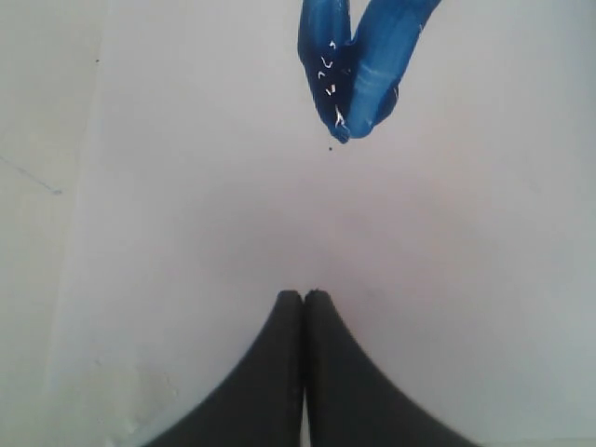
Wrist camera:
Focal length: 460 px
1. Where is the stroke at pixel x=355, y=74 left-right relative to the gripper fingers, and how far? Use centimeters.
right by 1.9 cm
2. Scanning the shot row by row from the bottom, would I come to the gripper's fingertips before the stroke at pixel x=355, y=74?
yes
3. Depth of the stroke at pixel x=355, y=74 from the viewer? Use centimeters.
16.5 cm
